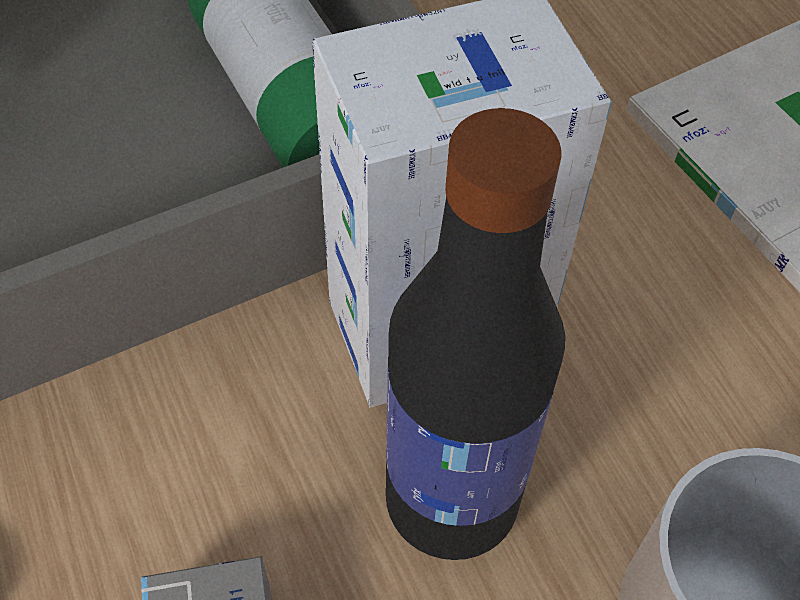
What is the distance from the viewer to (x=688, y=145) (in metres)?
0.576

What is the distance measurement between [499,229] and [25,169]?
0.369 meters

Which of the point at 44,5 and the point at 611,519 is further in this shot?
the point at 44,5

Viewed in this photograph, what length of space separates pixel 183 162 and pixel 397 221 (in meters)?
0.229

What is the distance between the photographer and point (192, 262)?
482mm

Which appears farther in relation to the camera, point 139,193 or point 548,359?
point 139,193

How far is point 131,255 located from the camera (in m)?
0.458

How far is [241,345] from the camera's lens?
0.513 m

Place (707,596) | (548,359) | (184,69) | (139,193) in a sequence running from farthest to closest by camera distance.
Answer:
(184,69) > (139,193) > (707,596) > (548,359)

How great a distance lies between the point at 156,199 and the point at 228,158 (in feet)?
0.151

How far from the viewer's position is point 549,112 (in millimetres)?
364

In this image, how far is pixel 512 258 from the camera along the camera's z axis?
0.297 m

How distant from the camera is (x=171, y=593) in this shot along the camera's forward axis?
409 mm

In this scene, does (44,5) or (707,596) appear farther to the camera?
(44,5)

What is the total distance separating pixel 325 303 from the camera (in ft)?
1.731

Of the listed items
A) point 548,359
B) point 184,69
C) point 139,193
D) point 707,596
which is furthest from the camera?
point 184,69

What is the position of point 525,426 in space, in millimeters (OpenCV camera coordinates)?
(43, 43, 361)

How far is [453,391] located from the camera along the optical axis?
1.105ft

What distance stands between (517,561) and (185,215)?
0.686 feet

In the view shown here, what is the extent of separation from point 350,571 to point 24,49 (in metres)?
0.371

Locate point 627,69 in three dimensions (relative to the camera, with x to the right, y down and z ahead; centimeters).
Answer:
(13.5, -13.7, 62.3)

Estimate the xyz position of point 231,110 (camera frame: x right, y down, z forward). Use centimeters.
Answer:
(-9.5, -10.7, 59.5)

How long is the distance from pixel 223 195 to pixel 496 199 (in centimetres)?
22.2
